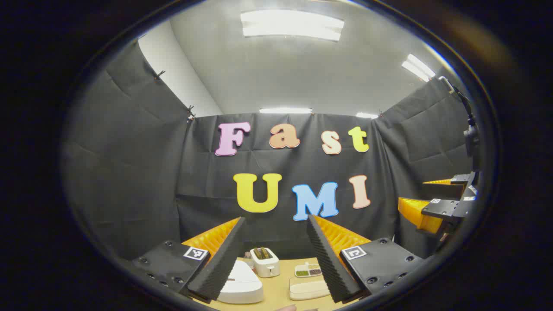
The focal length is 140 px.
depth from camera for the point at (215,152)
I need it in centimetres.

114.1 centimetres

Depth estimate for the point at (198,209), please. I need it in centimetres.

92.7 centimetres

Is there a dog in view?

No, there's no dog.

What's the distance from my viewpoint to the white toaster-like box at (265,261) (centimetres)?

57.2 centimetres

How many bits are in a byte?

Eight bits.

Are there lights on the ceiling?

Yes, there are bright lights on the ceiling.

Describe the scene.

A fisheye view shows a gripper with orange and black fingers reaching toward a light wooden table that holds a few whitish objects. Behind it, black cloth hangs as a backdrop with large colourful letters on it. Bright ceiling lights are visible above.

Determine the distance from the point at (198,209) to the white toaster-like box at (265,261). I need it in centimetres.

70.5 centimetres

